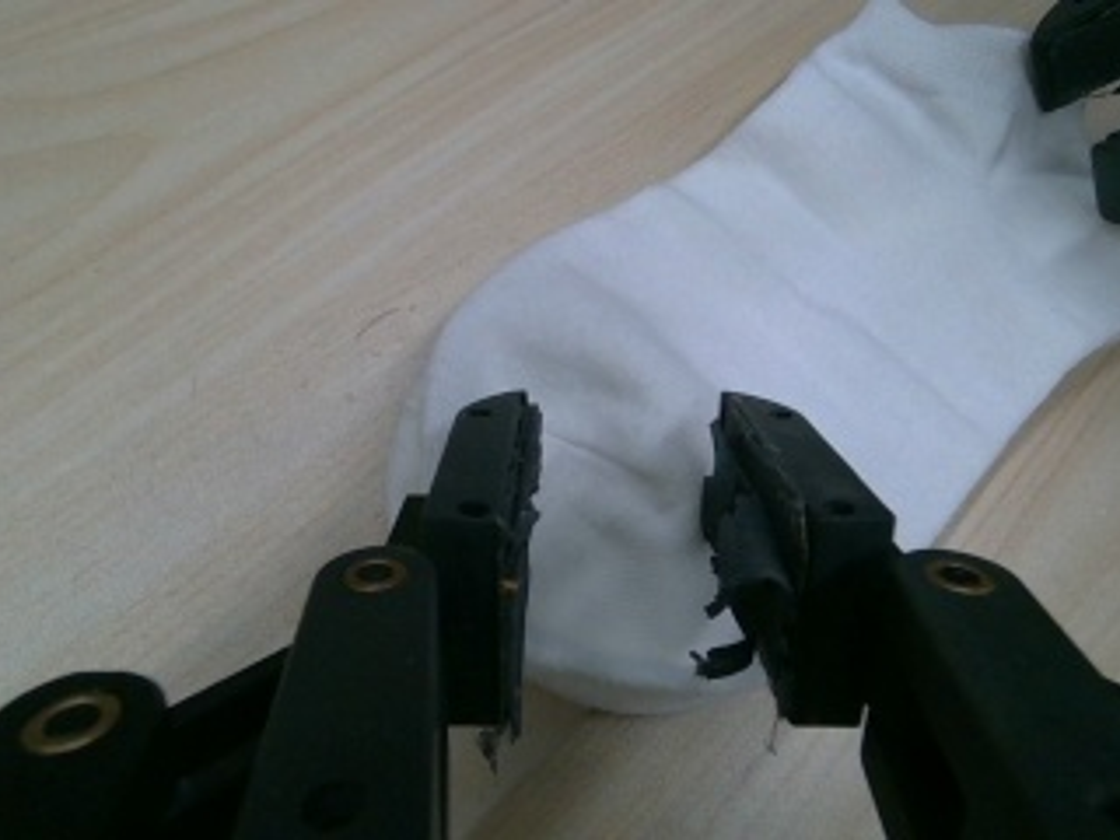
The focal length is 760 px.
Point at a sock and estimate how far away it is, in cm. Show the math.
Location: (873, 271)
Edge pixels: (658, 187), (943, 523)
Size in the image = sqrt((943 - 658)**2 + (523 - 187)**2) = 441 px
Real size ~ 8.3 cm
Depth = focal length * real size / size in the image = 760 * 8.3 / 441 = 14.3 cm
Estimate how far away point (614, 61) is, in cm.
17.5
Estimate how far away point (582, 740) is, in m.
0.112
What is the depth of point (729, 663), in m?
0.101
